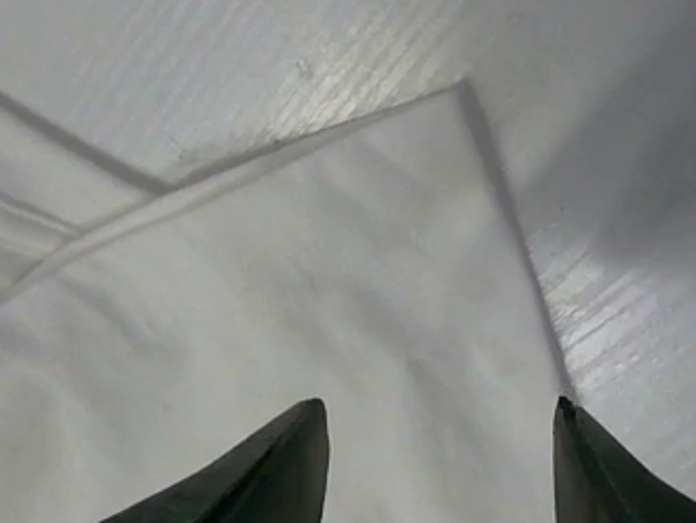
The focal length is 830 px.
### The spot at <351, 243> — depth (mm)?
roughly 190 mm

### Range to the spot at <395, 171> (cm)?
roughly 18.0 cm

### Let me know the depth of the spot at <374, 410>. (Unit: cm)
roughly 20.3 cm

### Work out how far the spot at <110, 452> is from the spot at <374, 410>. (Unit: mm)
roughly 75 mm

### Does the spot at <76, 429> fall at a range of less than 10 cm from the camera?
no

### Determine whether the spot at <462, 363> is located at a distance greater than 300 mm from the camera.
no

